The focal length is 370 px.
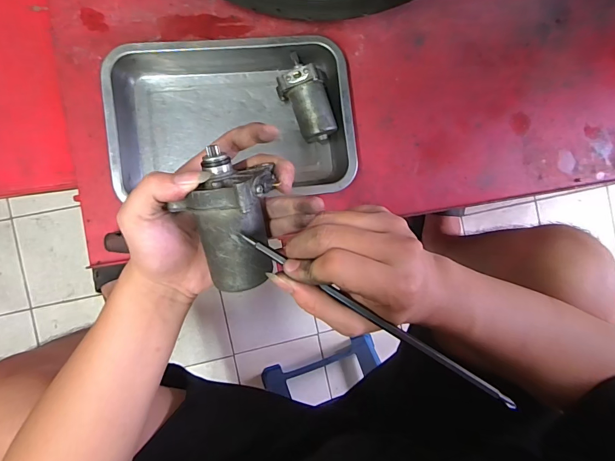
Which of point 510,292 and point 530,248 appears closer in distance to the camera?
point 510,292

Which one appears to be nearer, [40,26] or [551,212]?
[40,26]

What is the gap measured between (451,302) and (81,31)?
0.57 metres

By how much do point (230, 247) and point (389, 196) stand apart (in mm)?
334

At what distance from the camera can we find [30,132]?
0.50 m

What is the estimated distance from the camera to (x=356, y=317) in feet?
0.82

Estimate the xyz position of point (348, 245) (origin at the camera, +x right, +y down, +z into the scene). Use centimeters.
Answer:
(2.5, 0.9, 22.3)

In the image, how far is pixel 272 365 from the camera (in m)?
0.84

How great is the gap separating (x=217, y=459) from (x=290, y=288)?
0.30 metres

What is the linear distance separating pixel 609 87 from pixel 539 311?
475 millimetres

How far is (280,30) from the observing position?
52.4 centimetres

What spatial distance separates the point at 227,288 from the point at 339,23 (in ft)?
1.46

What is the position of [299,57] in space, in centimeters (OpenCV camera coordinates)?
(-1.2, -23.5, 49.9)

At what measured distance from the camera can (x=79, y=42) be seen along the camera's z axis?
1.628 feet

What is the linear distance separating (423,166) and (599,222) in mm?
633

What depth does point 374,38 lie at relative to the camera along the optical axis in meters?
0.53

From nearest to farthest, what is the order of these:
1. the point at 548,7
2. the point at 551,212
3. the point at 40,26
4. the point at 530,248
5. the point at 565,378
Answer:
the point at 565,378, the point at 530,248, the point at 40,26, the point at 548,7, the point at 551,212

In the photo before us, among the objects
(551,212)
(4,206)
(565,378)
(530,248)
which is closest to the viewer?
(565,378)

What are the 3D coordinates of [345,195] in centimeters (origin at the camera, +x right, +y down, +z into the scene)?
(5.4, -5.0, 52.6)

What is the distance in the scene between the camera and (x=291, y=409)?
1.600 feet

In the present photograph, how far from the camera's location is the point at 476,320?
11.13 inches

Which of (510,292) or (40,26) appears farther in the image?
(40,26)

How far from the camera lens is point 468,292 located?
0.938ft
